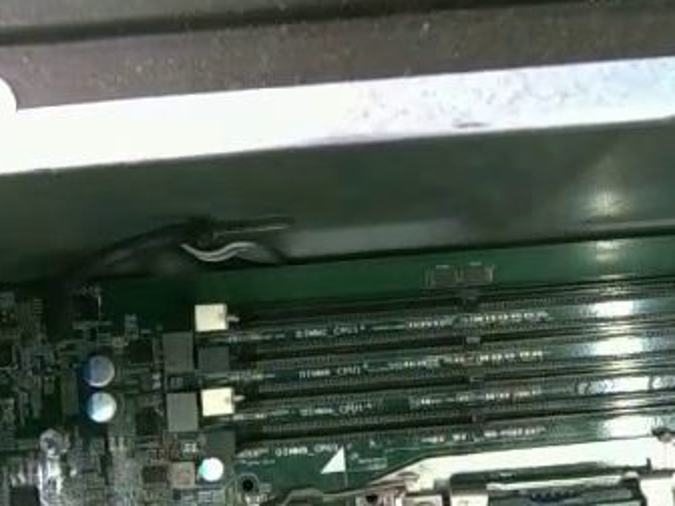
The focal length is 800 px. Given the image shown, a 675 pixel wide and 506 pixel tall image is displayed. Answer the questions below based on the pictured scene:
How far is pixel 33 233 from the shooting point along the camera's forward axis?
6.01 inches

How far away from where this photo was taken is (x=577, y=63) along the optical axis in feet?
0.208

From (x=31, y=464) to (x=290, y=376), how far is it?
0.235 feet

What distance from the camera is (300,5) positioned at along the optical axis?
2.46 inches

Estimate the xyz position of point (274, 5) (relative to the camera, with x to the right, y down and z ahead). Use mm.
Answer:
(-5, -19, 62)

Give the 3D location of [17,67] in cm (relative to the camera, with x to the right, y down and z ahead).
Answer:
(-2.5, -1.4, 6.3)

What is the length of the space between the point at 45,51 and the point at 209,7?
1.3cm

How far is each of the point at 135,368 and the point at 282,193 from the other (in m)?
0.084

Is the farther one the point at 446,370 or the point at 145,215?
the point at 446,370

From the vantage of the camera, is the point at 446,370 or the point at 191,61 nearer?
the point at 191,61

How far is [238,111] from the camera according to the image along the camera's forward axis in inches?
2.48

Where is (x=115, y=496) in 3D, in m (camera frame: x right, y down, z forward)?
(-0.058, 0.064, 0.202)

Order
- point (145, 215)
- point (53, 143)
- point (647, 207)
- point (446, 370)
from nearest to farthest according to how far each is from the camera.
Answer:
point (53, 143), point (145, 215), point (647, 207), point (446, 370)

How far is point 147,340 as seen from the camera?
20.7 cm

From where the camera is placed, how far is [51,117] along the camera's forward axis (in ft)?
0.206

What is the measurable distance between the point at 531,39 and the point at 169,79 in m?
0.028

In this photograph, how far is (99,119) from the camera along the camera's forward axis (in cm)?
6.3

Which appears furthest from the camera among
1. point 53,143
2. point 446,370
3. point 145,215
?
point 446,370

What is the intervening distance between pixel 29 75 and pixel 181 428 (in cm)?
14.9

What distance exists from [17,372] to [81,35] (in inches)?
6.46

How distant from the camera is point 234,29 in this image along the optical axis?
64mm

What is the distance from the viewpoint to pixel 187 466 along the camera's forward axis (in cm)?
20.1
